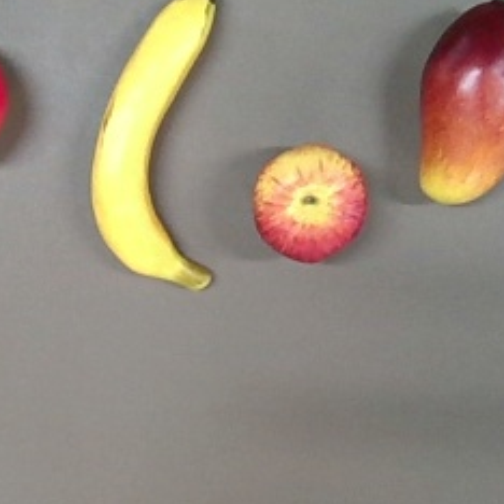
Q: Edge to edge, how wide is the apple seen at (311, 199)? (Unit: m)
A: 0.068 metres.
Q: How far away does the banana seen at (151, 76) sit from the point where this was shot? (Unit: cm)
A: 52.5 centimetres.
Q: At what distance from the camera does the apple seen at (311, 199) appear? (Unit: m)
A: 0.505 metres.
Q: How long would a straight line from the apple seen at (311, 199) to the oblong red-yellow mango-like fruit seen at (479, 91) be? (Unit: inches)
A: 4.6 inches.
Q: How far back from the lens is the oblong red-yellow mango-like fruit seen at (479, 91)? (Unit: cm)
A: 49.1 centimetres.
